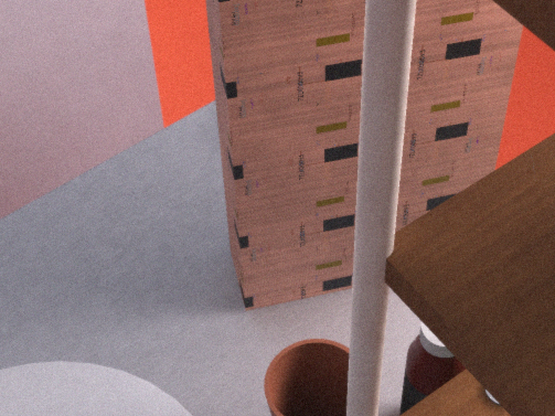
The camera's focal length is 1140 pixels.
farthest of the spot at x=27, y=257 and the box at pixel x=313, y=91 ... the spot at x=27, y=257
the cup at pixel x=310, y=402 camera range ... 0.78 meters
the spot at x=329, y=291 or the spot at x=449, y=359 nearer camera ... the spot at x=449, y=359
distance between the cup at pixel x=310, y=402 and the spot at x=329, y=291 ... 0.11 meters
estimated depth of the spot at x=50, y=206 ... 0.92 meters
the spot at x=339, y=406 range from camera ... 0.78 meters
